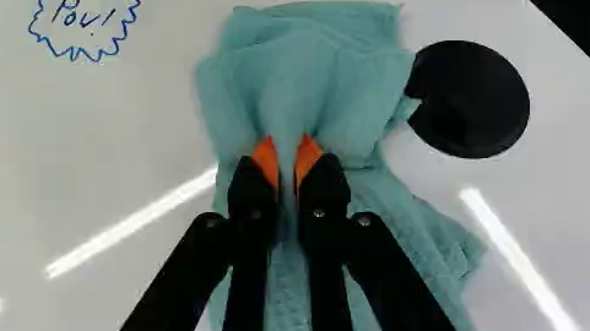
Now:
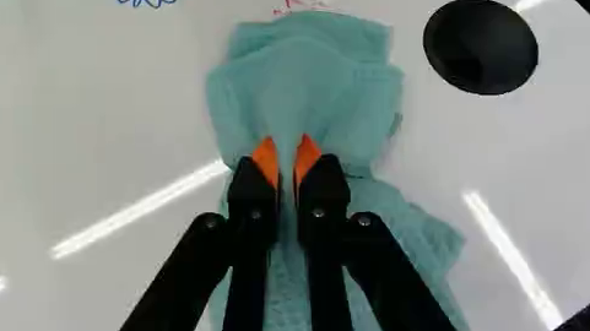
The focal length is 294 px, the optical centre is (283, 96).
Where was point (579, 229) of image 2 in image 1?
[585, 319]
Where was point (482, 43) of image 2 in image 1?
[468, 94]
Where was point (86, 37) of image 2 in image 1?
[18, 99]
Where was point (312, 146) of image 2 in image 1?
moved
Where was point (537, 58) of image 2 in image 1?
[532, 110]
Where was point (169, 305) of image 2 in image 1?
on the gripper
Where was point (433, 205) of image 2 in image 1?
hidden
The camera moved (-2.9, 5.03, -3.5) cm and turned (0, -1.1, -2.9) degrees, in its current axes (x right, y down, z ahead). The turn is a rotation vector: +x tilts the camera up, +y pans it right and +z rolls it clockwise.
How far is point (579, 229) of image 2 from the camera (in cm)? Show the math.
In image 1: (585, 319)
Lens distortion: too large to triangulate
Depth by eye ≈ 19.8 cm
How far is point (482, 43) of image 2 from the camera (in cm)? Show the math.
In image 1: (468, 94)
Lens distortion: small
Corrected for the turn = (468, 94) rotated by (0, 1.1, 2.9) degrees = (476, 104)
Parallax in y = 104 - 43 = 61 px
Pixels from centre = 104 - 96 = 8 px
Depth = (focal length · move down - pixels from centre · move ahead) / parallax = (294 · 5.03 - 8 · (-3.5)) / 61 = (1478.82 - (-28)) / 61 = 1506.82 / 61 = 24.7 cm
